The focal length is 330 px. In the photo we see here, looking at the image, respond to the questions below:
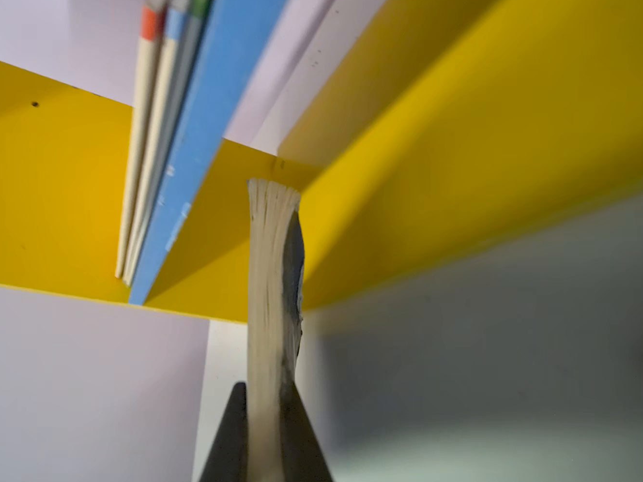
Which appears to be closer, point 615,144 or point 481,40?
point 615,144

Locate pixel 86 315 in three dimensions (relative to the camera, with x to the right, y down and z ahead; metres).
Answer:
(-0.397, 0.120, 0.497)

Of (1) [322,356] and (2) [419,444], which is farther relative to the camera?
(1) [322,356]

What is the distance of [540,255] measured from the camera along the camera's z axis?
148mm

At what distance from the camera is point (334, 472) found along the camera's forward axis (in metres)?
0.224

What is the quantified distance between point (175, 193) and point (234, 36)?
6.8cm

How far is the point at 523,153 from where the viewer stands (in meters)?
0.151

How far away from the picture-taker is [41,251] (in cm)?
23.2

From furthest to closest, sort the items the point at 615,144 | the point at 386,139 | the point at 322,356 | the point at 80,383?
the point at 80,383
the point at 322,356
the point at 386,139
the point at 615,144

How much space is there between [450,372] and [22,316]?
60.5 centimetres

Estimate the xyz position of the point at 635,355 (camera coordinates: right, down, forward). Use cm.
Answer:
(9.3, 3.2, 12.3)

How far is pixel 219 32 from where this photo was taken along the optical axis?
64 mm

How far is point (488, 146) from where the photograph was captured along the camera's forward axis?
0.538ft

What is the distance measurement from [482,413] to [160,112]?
0.547ft

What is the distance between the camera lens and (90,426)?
461mm

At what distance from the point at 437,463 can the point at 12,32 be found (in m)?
0.664

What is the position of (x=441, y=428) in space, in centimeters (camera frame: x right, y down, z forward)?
(5.3, 8.0, 17.0)

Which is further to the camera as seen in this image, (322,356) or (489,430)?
(322,356)

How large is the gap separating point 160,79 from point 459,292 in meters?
0.157

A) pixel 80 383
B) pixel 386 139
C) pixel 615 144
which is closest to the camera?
pixel 615 144

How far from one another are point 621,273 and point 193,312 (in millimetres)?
277

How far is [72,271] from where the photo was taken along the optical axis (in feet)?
0.792

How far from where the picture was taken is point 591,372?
130 millimetres
